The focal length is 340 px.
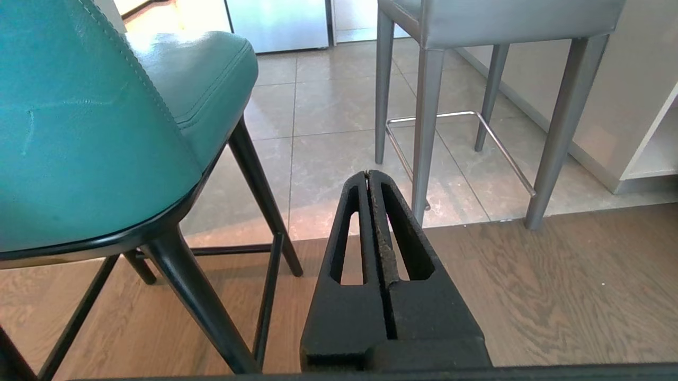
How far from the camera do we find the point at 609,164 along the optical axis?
98.6cm

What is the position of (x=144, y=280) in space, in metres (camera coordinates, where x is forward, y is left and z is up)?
(0.883, 0.507, -0.227)

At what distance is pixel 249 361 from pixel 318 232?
54.6 centimetres

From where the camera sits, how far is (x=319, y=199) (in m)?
1.137

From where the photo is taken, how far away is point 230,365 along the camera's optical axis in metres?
0.484

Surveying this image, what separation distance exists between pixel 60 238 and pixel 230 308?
63.8cm

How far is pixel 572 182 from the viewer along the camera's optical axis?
3.662 feet

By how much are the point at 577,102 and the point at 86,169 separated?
34.52 inches

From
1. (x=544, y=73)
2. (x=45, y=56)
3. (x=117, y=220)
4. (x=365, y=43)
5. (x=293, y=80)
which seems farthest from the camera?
(x=365, y=43)

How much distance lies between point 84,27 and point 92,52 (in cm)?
1.3

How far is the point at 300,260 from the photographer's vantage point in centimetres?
95.0

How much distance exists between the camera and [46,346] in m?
0.795

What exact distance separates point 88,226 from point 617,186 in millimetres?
1295

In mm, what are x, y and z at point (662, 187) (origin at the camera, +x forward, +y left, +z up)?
(1061, -1013, 18)

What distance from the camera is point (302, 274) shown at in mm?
906

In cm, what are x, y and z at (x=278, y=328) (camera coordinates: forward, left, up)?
(79.8, 14.4, -31.7)

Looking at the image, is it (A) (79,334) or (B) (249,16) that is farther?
(B) (249,16)

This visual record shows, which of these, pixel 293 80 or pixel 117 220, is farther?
pixel 293 80

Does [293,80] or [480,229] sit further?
[293,80]

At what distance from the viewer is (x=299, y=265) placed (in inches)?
34.49

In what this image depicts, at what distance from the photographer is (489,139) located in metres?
1.352

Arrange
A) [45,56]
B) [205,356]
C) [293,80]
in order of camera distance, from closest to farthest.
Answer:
[45,56] → [205,356] → [293,80]

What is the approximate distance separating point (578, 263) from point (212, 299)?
90.6cm
